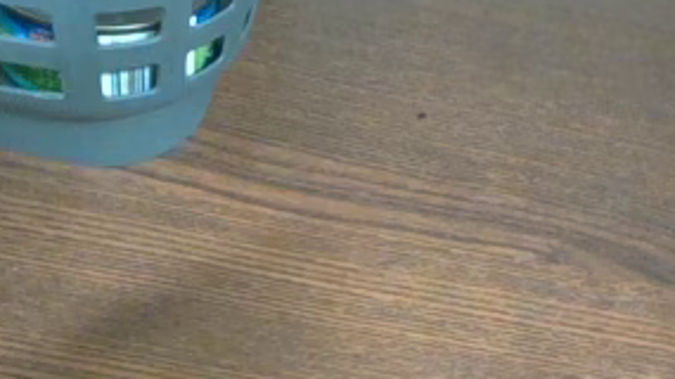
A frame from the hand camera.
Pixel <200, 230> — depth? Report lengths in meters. 0.260 m
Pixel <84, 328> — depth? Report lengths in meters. 0.233 m
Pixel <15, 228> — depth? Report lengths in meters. 0.249 m
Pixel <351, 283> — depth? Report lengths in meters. 0.257 m
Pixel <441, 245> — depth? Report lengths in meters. 0.272 m
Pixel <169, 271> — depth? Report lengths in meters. 0.249 m
